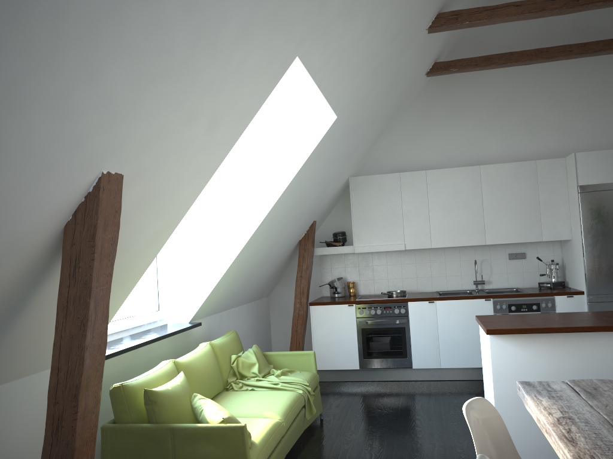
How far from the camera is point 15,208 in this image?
6.00 ft

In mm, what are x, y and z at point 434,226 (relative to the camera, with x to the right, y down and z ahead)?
(1472, -31, 6114)

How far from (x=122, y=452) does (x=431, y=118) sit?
205 inches

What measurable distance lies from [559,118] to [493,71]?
3.15 ft

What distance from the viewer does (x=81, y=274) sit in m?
2.11

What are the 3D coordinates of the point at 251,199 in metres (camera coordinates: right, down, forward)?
(-0.46, -0.26, 4.48)

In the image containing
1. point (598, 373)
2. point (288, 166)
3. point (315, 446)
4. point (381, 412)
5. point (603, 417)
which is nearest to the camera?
point (603, 417)

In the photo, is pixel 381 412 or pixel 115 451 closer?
pixel 115 451

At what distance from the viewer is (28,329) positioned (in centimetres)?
241

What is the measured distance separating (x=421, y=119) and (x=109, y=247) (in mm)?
5184

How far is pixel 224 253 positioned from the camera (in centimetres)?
452

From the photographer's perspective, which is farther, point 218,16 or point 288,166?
point 288,166

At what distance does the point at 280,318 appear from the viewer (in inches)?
273

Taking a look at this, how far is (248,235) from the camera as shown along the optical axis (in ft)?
14.7

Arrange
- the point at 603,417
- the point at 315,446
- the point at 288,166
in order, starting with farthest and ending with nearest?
the point at 288,166 → the point at 315,446 → the point at 603,417

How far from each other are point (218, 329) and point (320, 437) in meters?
1.53

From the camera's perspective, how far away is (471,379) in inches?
227

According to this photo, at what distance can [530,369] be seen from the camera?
346 cm

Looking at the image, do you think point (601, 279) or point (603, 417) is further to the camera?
point (601, 279)

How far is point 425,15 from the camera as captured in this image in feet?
15.1

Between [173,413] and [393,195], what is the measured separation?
13.0 feet

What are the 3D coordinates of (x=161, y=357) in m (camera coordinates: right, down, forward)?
(-1.11, 0.99, 4.07)

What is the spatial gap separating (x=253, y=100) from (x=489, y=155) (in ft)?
14.4
